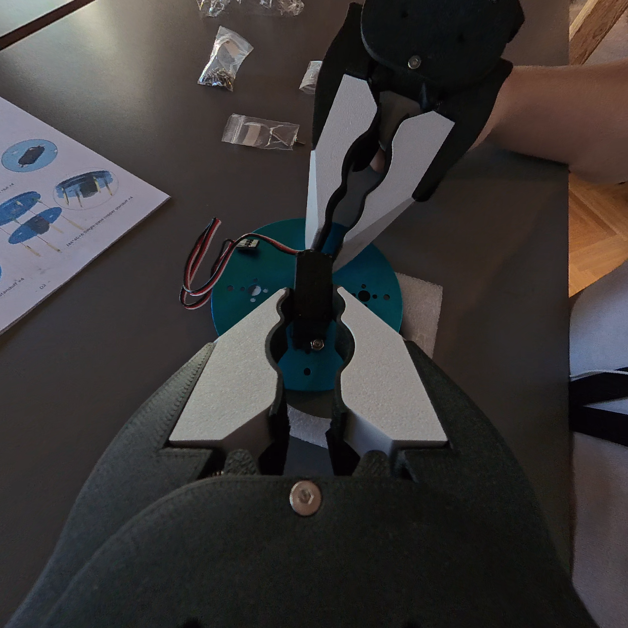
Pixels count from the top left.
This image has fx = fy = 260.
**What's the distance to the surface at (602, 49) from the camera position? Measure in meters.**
2.556 m

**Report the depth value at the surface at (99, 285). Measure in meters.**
0.175 m

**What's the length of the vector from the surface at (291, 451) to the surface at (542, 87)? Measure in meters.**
0.324 m

